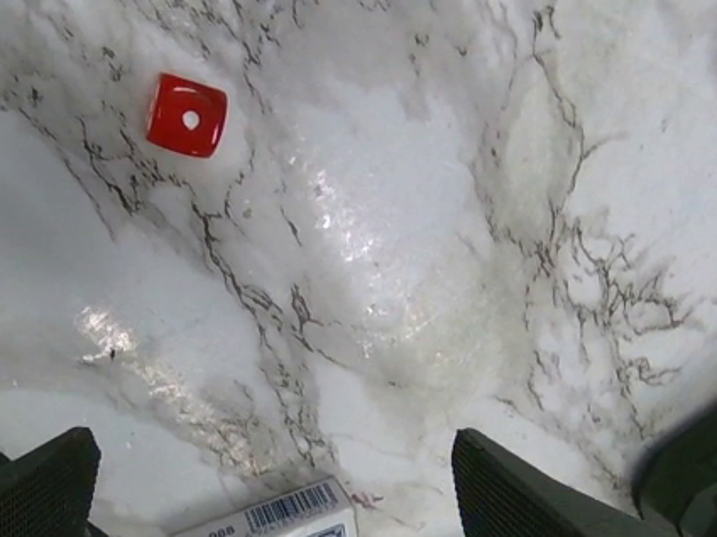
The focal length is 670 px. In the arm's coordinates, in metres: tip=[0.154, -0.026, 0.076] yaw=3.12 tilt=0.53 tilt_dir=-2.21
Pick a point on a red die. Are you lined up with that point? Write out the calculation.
Red die: pixel (186, 110)
Where the gripper would land: (210, 328)
Gap right in the picture ≈ -0.005 m
Gap up in the picture ≈ 0.066 m
Picture right, in the arm's axes = (cos(yaw), sin(yaw)) = (cos(3.12), sin(3.12)) = (-1.000, 0.022)
Picture up, in the arm's axes = (-sin(yaw), cos(yaw)) = (-0.022, -1.000)
Move = gap right × picture right + gap up × picture up = -0.005 × (-1.000, 0.022) + 0.066 × (-0.022, -1.000) = (0.004, -0.066) m
Target = tip + move = (0.154, -0.026) + (0.004, -0.066) = (0.158, -0.092) m
Length of the move = √(0.004² + (-0.066)²) = 0.066 m
Lined up (within 0.02 m)? 0.066 ≥ 0.02, so no
